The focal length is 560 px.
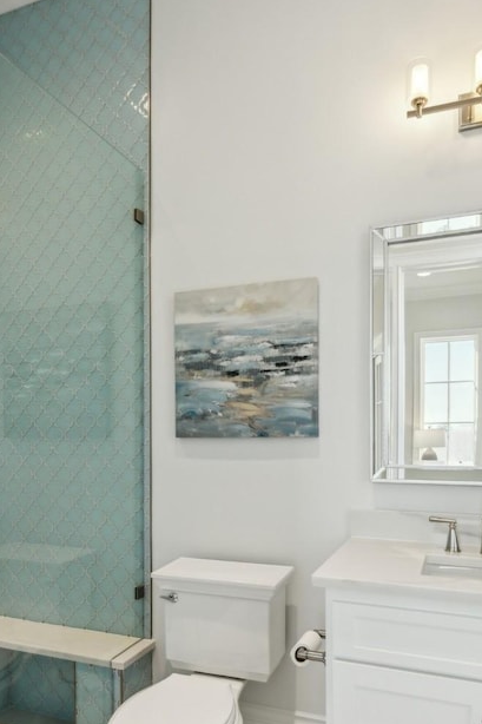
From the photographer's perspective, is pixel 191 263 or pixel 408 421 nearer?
pixel 408 421

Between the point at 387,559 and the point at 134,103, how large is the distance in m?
2.01

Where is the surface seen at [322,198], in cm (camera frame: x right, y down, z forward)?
(29, -56, 203)

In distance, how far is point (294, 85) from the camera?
2.13m

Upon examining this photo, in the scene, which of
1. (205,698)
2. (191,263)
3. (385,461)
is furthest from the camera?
(191,263)

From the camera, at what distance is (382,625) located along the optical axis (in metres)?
1.27

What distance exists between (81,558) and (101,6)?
2.27 meters

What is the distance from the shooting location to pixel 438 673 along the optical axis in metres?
1.20

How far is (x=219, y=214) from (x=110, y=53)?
89 centimetres

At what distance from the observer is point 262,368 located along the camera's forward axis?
2035 millimetres

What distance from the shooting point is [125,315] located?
7.34ft

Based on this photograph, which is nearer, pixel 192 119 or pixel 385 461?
pixel 385 461

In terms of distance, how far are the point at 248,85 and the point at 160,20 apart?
0.50 meters

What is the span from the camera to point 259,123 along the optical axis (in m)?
2.16

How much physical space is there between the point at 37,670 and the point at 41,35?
8.61ft

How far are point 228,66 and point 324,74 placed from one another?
1.28 ft

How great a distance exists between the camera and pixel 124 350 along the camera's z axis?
87.6 inches

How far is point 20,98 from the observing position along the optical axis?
223cm

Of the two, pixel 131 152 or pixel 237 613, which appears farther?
pixel 131 152

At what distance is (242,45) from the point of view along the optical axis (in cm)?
223

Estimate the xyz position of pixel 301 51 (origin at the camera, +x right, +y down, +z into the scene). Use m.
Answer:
(0.22, -1.10, 2.13)

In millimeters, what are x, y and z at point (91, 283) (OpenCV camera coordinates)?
(-572, -289, 2205)

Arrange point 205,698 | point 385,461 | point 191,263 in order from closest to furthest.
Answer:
1. point 205,698
2. point 385,461
3. point 191,263
